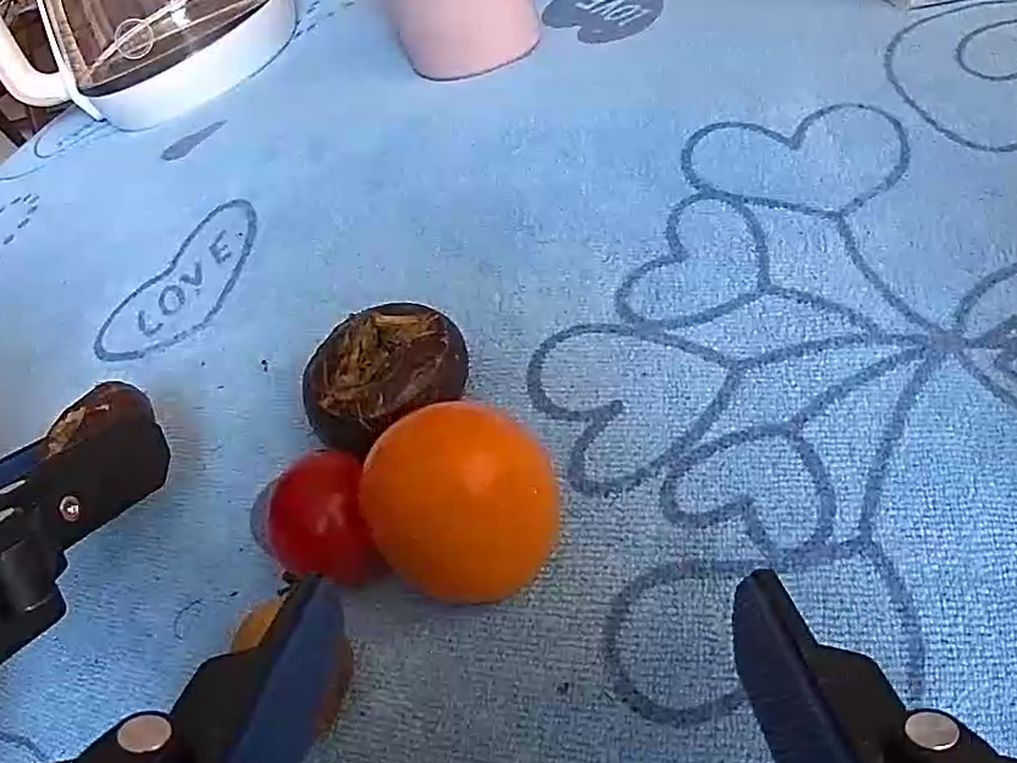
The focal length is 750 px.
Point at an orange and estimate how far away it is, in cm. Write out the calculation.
Position in the image: (462, 501)
Opposite edges: (420, 409), (505, 596)
Span in the image = √((505 - 420)² + (596 - 409)²) = 205 px
Physical span ≈ 3.8 cm
Distance = focal length × physical span / span in the image = 750 × 3.8 / 205 = 13.9 cm
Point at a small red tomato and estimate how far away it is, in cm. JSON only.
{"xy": [319, 534], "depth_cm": 14.6}
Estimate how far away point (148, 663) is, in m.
0.15
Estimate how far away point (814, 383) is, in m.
0.16
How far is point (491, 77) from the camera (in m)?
0.30
